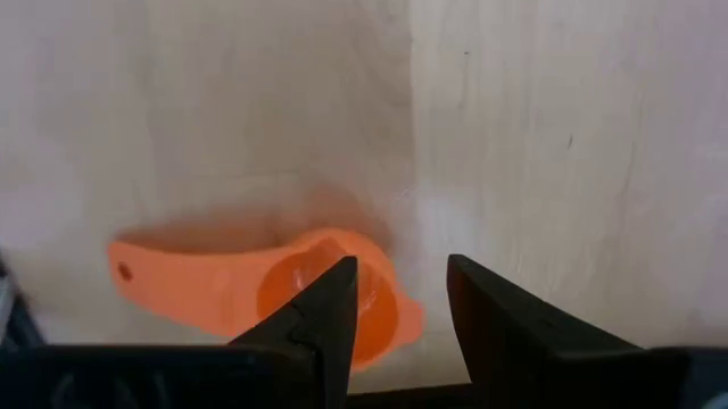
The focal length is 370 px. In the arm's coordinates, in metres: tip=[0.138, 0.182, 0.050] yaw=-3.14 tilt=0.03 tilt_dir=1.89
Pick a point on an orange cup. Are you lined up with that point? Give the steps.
Orange cup: at (262, 289)
Spot straight below the gripper: (388, 201)
Gap right in the image ≈ -0.054 m
Gap up in the image ≈ -0.033 m
Image right, in the arm's axes = (cos(yaw), sin(yaw)) = (cos(-3.14), sin(-3.14)) = (-1.000, -0.002)
Image up, in the arm's axes = (-sin(yaw), cos(yaw)) = (0.002, -1.000)
Move = gap right · image right + gap up · image up = -0.054 · (-1.000, -0.002) + (-0.033) · (0.002, -1.000) = (0.054, 0.033) m
Goal = tip + move = (0.138, 0.182) + (0.054, 0.033) = (0.192, 0.215) m
Distance to move = √(0.054² + 0.033²) = 0.063 m
Lined up (within 0.02 m)? 0.063 ≥ 0.02, so no
